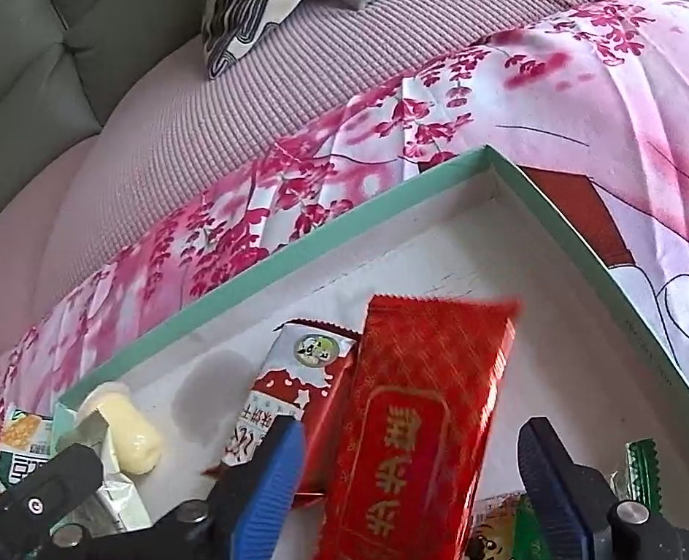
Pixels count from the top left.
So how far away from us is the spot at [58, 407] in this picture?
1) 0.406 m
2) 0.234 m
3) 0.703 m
2) 0.234 m
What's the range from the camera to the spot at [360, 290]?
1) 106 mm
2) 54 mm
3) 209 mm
3) 209 mm
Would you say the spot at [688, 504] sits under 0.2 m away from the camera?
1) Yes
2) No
1) Yes
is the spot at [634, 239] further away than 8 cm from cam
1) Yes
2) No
1) Yes
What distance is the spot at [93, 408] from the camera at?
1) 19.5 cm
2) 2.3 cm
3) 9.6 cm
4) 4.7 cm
1) 19.5 cm
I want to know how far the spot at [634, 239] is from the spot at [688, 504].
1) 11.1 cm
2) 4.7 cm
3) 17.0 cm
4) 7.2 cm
1) 11.1 cm
